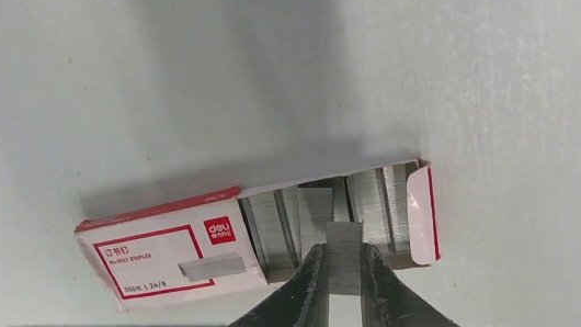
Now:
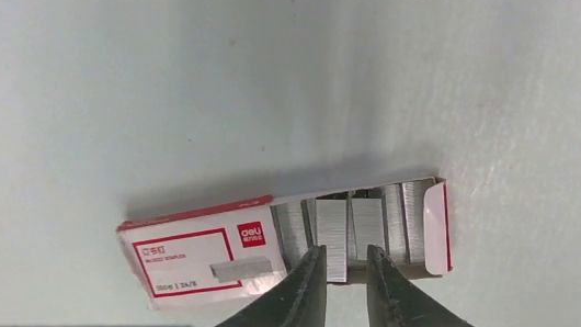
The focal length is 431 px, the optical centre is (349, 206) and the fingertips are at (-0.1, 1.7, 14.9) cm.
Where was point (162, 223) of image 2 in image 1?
[123, 222]
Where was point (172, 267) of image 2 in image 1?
[138, 267]
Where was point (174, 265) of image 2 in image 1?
[141, 265]
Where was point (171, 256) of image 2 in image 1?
[136, 256]
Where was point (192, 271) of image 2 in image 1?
[160, 271]
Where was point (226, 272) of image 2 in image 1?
[196, 271]
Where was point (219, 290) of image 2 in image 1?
[191, 289]
